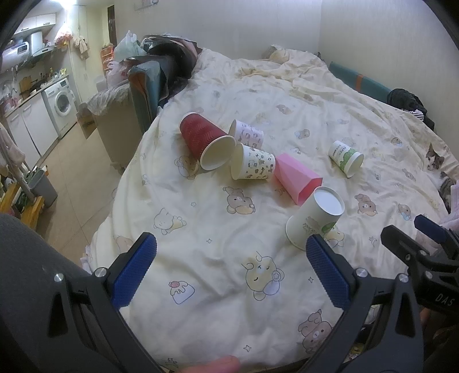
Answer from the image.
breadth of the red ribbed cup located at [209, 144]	77 millimetres.
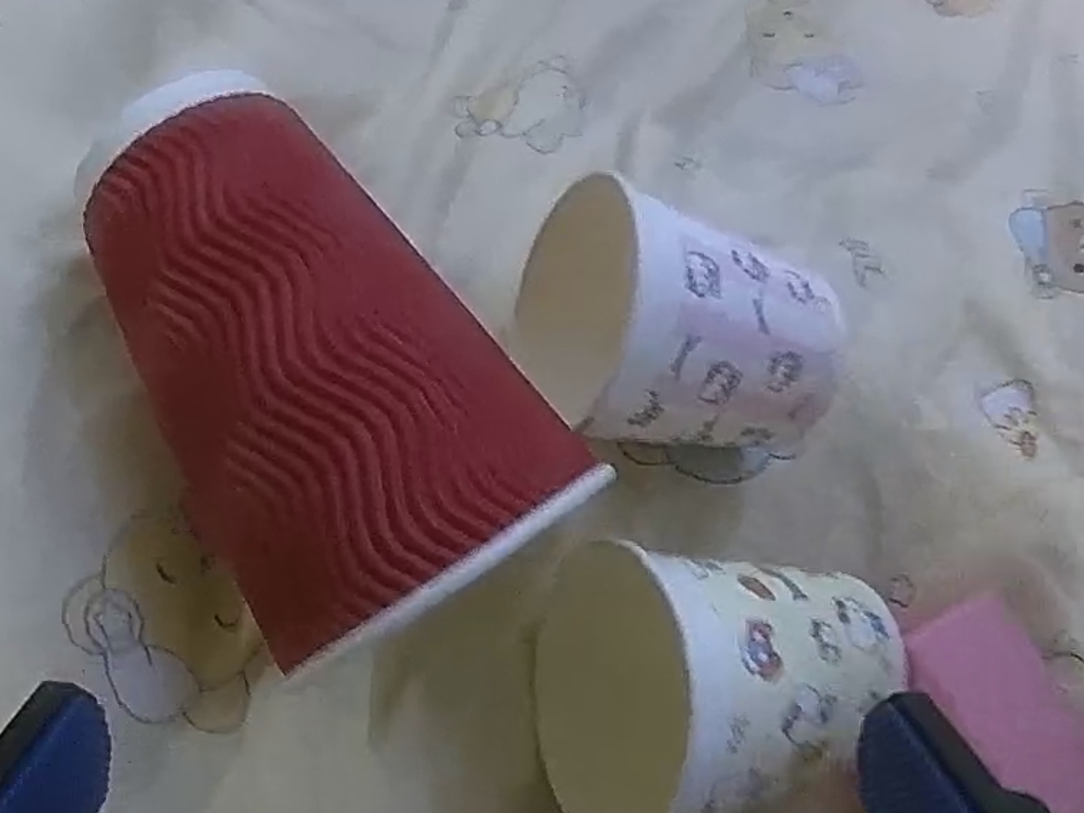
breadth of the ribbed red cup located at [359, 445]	67 millimetres.
